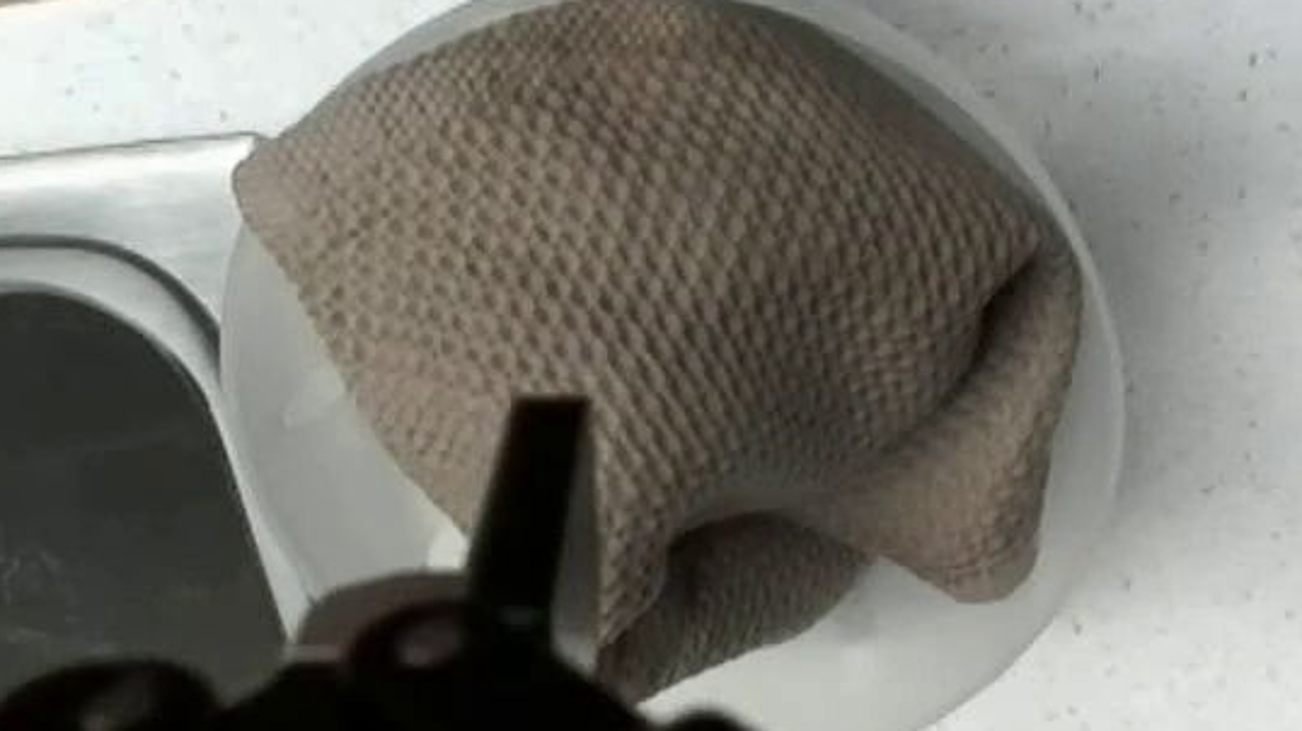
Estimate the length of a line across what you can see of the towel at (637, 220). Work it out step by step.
Physical size: about 14.6 cm
Endpoints: (495, 22), (877, 554)
Size in the image = sqrt((877 - 495)^2 + (554 - 22)^2) = 655 px
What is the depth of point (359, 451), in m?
0.443
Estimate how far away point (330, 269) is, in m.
0.374
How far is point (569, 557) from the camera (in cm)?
13.6
